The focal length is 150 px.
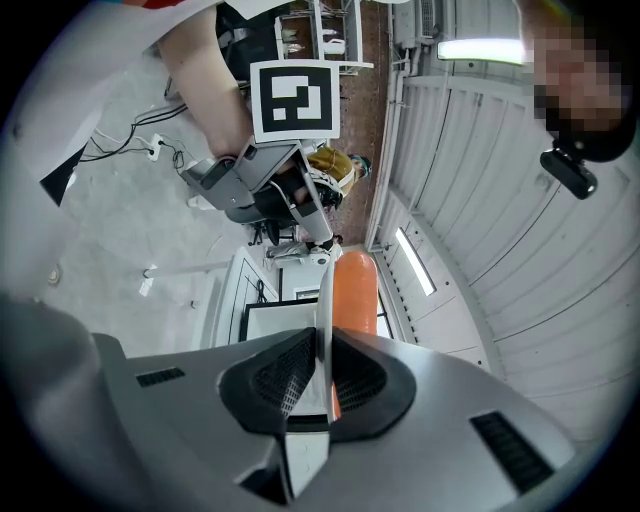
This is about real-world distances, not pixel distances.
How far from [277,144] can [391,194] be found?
10.358 feet

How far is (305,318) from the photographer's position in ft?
2.032

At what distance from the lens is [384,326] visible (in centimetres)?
328.5

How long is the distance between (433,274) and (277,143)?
2.726m

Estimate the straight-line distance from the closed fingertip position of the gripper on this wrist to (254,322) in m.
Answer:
0.576

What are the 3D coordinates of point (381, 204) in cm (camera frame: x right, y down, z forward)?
(123.4, -103.7, 289.7)

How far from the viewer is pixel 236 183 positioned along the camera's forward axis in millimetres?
145

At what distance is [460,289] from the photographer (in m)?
1.398

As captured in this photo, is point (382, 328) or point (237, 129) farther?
point (382, 328)

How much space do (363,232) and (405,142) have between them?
241.8 cm

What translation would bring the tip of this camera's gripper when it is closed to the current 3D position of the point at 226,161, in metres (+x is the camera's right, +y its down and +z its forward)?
(-0.097, -0.155, 0.027)

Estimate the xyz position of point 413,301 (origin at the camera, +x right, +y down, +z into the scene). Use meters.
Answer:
(1.883, 0.954, 2.741)

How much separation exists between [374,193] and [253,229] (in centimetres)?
266.5

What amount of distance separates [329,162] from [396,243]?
2.799m

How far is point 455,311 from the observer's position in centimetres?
162.4

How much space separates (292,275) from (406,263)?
2.802 meters

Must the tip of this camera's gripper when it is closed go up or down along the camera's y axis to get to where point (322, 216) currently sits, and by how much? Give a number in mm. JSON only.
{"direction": "up", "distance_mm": 100}

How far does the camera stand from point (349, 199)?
3229 millimetres

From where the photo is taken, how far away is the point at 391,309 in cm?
334.3

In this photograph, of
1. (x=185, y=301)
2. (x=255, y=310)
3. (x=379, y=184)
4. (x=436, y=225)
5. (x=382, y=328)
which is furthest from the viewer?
(x=382, y=328)

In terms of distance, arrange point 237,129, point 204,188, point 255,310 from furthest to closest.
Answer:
point 255,310 > point 204,188 > point 237,129

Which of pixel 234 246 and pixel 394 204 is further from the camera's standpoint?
pixel 394 204

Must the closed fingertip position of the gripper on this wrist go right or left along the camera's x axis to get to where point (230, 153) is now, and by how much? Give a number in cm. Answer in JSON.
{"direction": "left", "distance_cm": 8.9}

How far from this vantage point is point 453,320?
1654 mm

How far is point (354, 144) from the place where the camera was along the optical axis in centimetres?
232.0

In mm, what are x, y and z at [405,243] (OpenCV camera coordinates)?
(1339, -182, 2221)

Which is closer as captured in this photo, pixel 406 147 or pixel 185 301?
pixel 185 301
